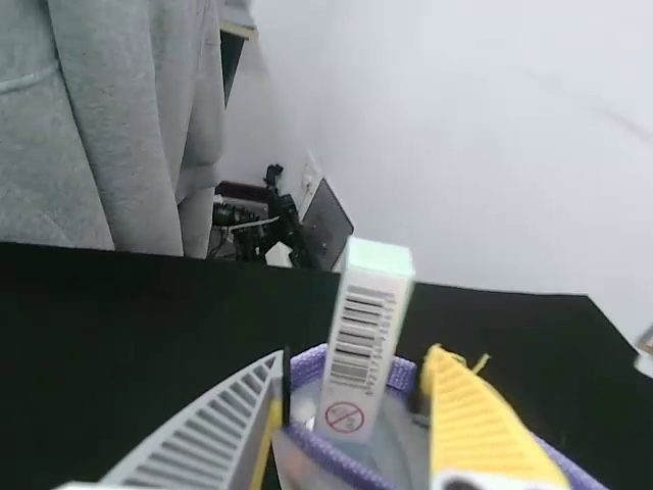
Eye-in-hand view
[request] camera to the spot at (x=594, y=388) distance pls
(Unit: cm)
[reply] 48.7 centimetres
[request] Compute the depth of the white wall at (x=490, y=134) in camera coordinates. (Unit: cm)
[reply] 85.9 centimetres
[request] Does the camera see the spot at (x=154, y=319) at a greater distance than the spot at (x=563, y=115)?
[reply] no
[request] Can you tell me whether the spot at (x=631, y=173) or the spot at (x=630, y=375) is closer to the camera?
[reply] the spot at (x=630, y=375)
